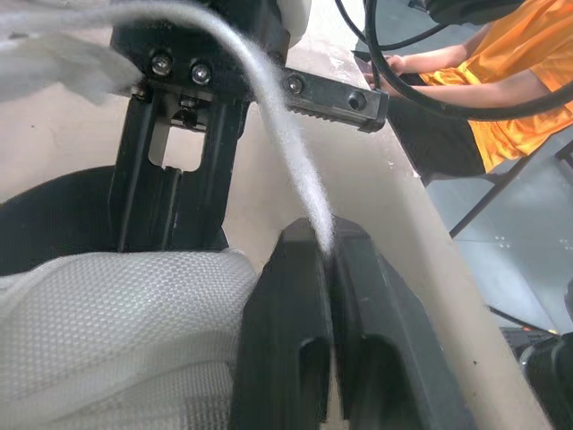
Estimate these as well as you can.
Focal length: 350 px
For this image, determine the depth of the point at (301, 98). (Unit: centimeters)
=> 10.6cm.
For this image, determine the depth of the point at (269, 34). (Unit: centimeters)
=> 10.1cm.
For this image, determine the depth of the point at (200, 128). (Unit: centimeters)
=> 11.8cm.
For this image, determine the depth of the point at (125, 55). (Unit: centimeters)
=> 9.3cm.
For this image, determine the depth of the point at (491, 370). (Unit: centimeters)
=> 16.4cm.
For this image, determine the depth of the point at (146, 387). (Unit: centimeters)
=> 6.6cm.
